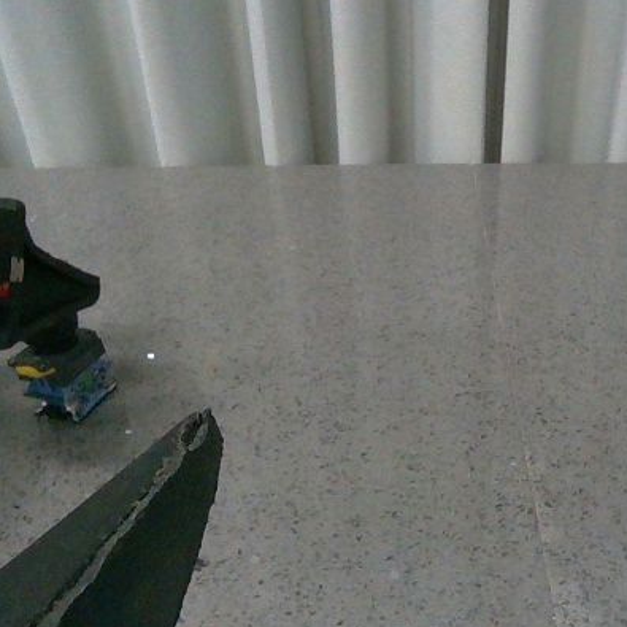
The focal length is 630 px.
How much left-right adjustment before the fingers are lined up with the button seen at (64, 381), in cm? -> The arm's lateral step to align the jaws with the button seen at (64, 381) is 18.2 centimeters left.
Distance of the button seen at (64, 381) from the lens, in cm? -> The estimated depth of the button seen at (64, 381) from the camera is 31.9 centimeters.
